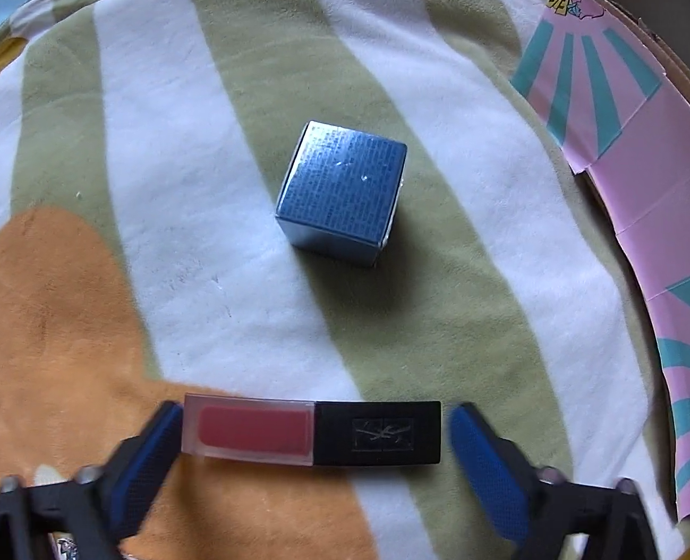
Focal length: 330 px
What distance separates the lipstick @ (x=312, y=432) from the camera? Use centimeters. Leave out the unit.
8.9
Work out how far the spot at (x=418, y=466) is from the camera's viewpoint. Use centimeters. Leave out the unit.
9.9
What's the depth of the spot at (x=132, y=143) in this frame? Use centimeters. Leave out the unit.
12.2
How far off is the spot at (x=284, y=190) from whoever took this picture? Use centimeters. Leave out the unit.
9.6
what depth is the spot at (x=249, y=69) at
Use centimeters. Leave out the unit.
13.8
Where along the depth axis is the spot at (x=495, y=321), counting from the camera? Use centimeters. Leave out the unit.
11.7
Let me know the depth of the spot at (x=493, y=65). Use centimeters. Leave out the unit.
16.3
